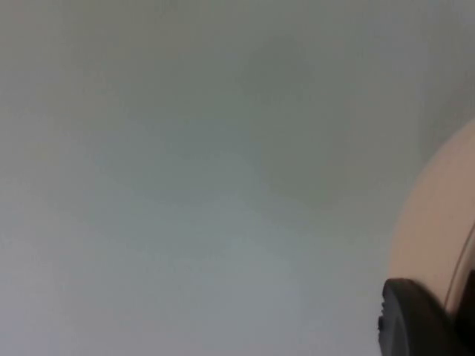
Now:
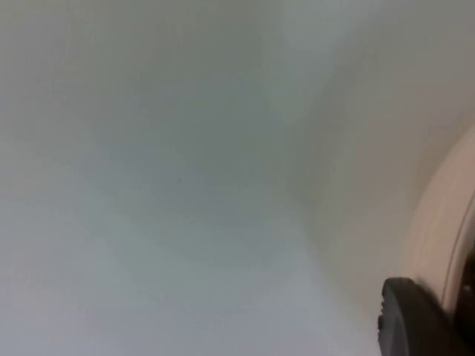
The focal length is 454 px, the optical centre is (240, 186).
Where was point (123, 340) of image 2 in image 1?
[130, 233]
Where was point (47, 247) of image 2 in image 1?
[83, 158]
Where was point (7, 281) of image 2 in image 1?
[50, 181]
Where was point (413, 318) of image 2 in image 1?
on the gripper
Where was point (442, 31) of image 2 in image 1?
[367, 39]
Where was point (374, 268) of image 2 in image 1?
[311, 196]
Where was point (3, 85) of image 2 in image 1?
[68, 39]
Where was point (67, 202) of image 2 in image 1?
[103, 127]
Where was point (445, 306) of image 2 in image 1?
on the gripper
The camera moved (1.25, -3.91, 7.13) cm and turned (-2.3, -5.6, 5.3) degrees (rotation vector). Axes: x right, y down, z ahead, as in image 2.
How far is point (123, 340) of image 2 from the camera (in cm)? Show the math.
Same point in image 1: (130, 233)
Lens distortion: small
Corrected for the turn = (130, 233) rotated by (2.3, 5.6, -5.3) degrees = (180, 222)
Disparity in y = 222 - 340 = -118 px
Pixels from centre = 222 - 186 = 36 px
Depth = (focal length * move down - pixels from centre * move ahead) / disparity = (454 * (-3.91) - 36 * 7.13) / (-118) = (-1775.14 - 256.68) / (-118) = -2031.82 / (-118) = 17.2 cm
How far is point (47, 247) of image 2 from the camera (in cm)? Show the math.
Same point in image 1: (83, 158)
Lens distortion: small
Corrected for the turn = (83, 158) rotated by (2.3, 5.6, -5.3) degrees = (128, 153)
Disparity in y = 153 - 247 = -94 px
Pixels from centre = 153 - 186 = -33 px
Depth = (focal length * move down - pixels from centre * move ahead) / disparity = (454 * (-3.91) - (-33) * 7.13) / (-94) = (-1775.14 - (-235.29)) / (-94) = -1539.85 / (-94) = 16.4 cm
